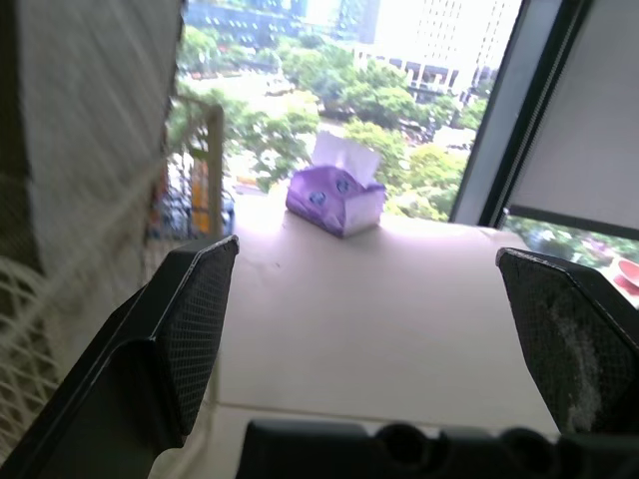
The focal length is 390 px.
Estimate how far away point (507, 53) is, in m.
0.918
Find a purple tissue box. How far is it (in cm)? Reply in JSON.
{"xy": [324, 195], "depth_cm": 53.1}
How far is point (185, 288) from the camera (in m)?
0.069
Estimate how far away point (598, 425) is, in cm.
6.2
